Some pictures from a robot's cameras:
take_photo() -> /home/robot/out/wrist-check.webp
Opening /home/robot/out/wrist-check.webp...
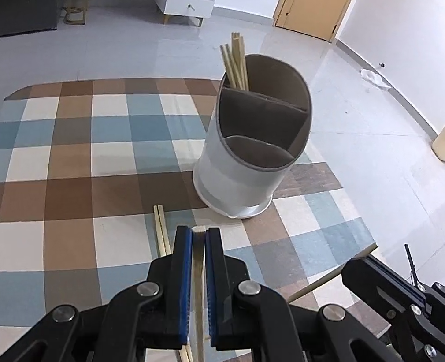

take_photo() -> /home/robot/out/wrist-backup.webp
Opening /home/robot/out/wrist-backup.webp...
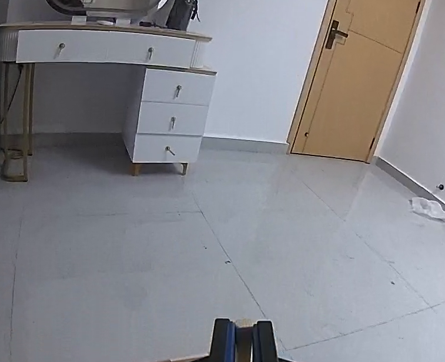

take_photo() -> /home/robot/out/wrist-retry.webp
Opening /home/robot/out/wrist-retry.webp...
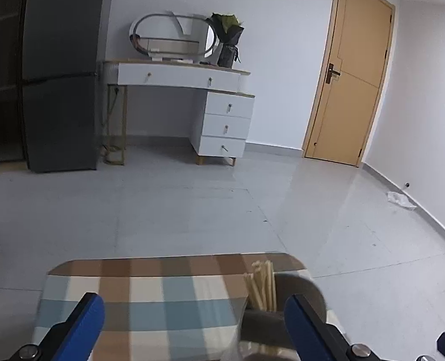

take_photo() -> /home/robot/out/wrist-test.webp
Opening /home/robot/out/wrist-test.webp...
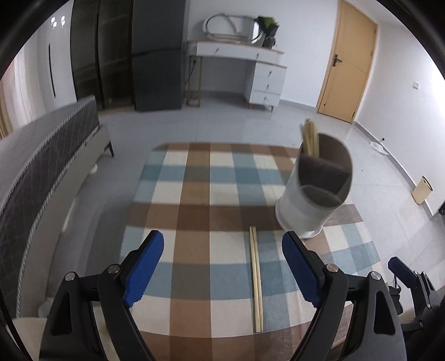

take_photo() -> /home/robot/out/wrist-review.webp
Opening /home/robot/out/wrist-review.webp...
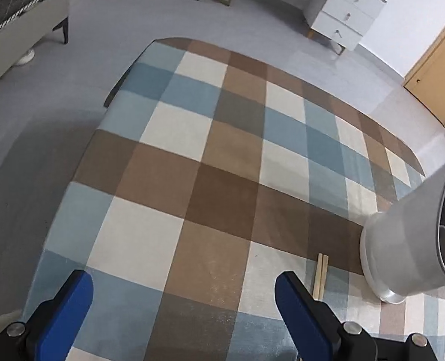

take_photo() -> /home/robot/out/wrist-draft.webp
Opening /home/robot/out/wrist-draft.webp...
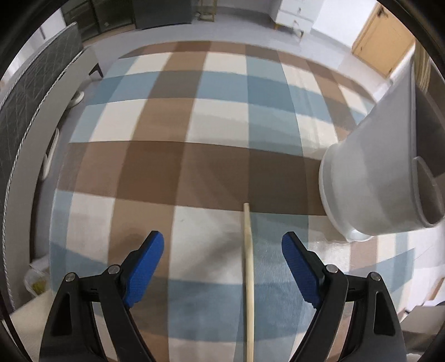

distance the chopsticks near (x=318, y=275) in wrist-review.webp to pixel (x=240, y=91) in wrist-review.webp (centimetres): 24.3
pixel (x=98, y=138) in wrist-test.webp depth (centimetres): 74.8
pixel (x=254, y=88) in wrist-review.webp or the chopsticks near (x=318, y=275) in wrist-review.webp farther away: pixel (x=254, y=88) in wrist-review.webp
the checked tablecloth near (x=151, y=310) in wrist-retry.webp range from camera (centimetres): 41.0
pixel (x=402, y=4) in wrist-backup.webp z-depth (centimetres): 235.0
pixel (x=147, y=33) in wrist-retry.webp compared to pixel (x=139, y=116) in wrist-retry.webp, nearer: pixel (x=147, y=33) in wrist-retry.webp
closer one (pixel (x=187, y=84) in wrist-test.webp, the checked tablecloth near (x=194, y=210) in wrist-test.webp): checked tablecloth near (x=194, y=210) in wrist-test.webp
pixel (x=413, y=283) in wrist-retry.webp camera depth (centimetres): 114.3
